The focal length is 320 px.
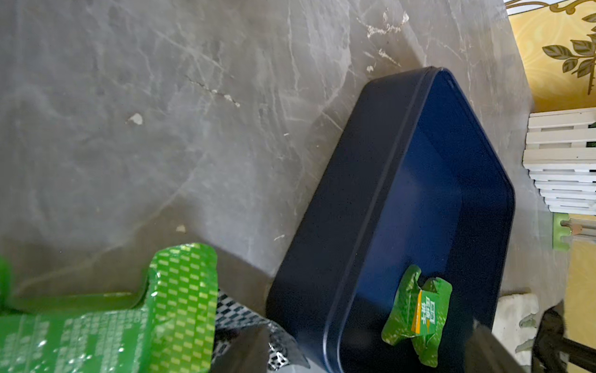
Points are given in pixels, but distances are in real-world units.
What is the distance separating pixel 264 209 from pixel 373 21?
0.525ft

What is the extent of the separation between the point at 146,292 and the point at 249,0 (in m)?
0.14

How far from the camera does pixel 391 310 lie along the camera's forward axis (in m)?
0.26

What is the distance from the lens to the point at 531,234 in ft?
1.56

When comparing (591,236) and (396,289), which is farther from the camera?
(591,236)

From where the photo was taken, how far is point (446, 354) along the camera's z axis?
270mm

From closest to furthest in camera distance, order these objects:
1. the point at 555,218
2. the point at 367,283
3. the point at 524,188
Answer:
the point at 367,283, the point at 524,188, the point at 555,218

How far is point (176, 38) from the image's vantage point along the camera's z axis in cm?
15.9

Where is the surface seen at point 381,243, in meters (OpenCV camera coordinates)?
(0.068, 0.042, 0.248)

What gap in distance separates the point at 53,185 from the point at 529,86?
1.946 ft

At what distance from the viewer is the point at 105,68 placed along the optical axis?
0.478 ft

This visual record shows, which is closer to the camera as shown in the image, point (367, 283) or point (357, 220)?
point (357, 220)

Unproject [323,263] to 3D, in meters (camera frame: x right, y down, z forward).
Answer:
(0.015, 0.039, 0.174)

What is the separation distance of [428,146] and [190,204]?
212 mm

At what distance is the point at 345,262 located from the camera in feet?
0.54

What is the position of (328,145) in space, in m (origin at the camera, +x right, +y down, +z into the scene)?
(0.022, -0.026, 0.215)

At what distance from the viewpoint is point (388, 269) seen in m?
0.25

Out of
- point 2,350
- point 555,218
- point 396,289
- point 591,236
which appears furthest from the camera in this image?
point 591,236

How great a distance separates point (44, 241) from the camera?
0.14 m

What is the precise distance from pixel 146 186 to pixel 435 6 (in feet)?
0.95

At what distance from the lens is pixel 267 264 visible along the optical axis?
19.4 cm

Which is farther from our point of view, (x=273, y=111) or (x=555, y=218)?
(x=555, y=218)

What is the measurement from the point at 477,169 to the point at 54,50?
0.31 meters
